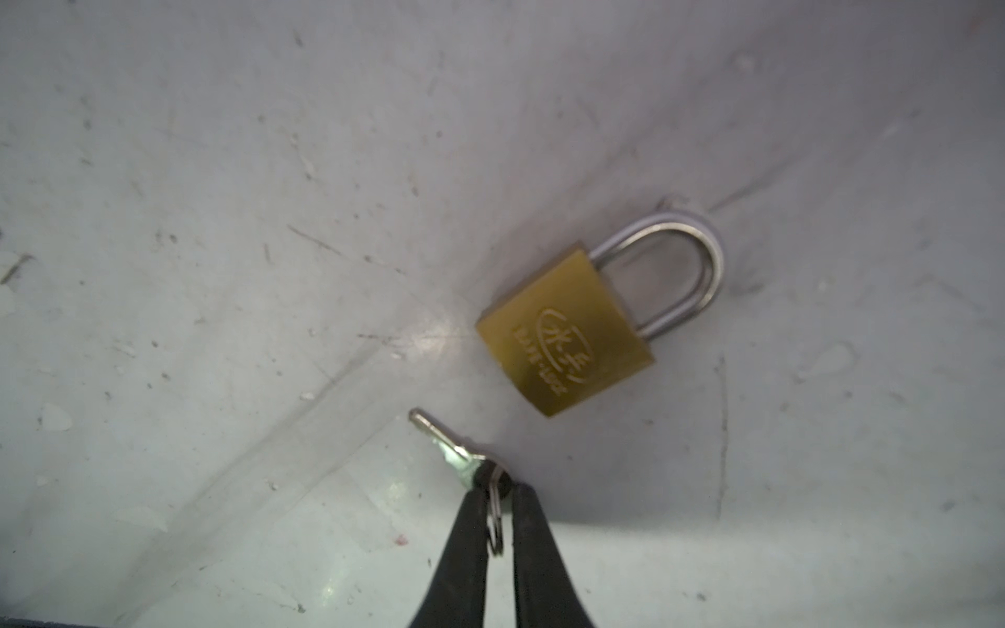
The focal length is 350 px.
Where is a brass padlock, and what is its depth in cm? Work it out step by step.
Location: (567, 345)
Endpoints: (510, 377), (714, 233)
Apparent size = √((714 − 510)² + (377 − 233)²) = 250 px
Real size ≈ 4.3 cm
Depth = focal length × real size / apparent size = 350 × 4.3 / 250 = 6.0 cm
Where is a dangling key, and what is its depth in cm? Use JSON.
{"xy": [479, 469], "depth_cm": 9.3}
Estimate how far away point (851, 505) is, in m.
0.08
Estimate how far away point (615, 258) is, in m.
0.06
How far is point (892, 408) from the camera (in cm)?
6.8
